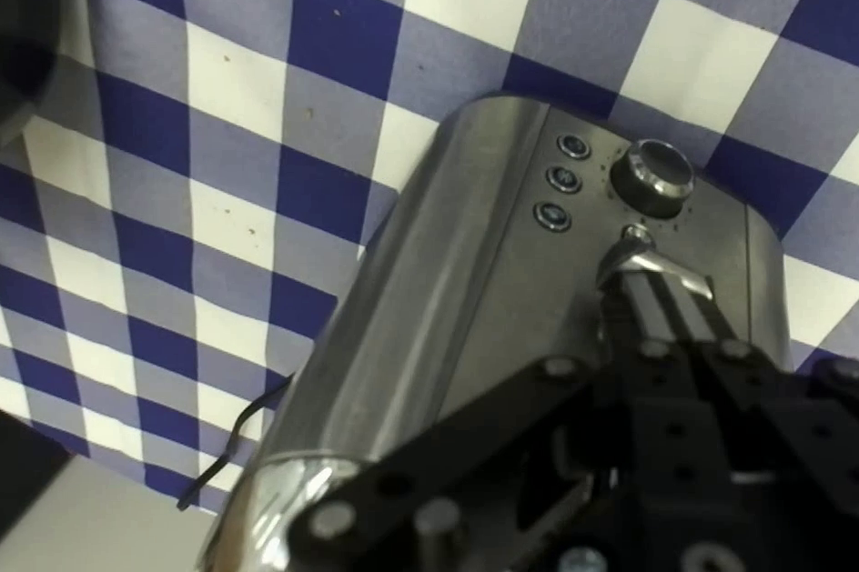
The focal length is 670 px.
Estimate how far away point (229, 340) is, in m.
0.396
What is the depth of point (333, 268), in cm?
34.3
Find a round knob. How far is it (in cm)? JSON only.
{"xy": [651, 175], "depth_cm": 20.9}
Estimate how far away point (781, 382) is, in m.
0.121
